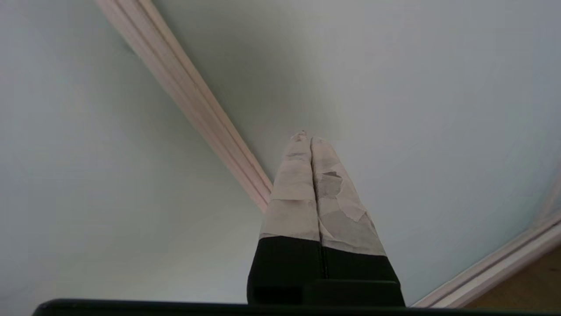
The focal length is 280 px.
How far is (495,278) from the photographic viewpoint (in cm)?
76.6

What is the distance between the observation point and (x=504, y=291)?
0.857m
